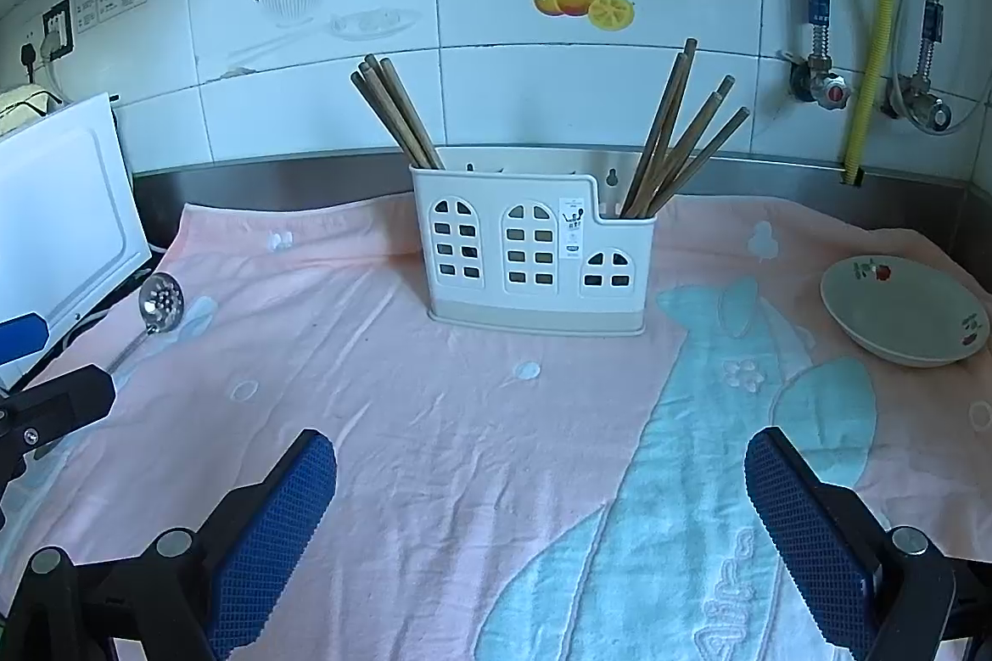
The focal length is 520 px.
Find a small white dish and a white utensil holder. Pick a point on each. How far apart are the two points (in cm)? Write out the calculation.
Small white dish: pixel (903, 324), depth ≈ 41.3 cm
White utensil holder: pixel (533, 255), depth ≈ 41.0 cm
Offset across the image ≈ 36.1 cm
Depth offset = 41.3 - 41.0 = 0.3 cm
Distance = √(offset across the image² + depth offset²) = √(36.1² + 0.3²) = 36.1 cm
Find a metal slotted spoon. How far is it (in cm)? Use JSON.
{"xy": [156, 306], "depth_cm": 44.5}
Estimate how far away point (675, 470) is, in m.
0.31
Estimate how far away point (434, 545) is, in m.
0.27
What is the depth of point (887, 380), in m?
0.36
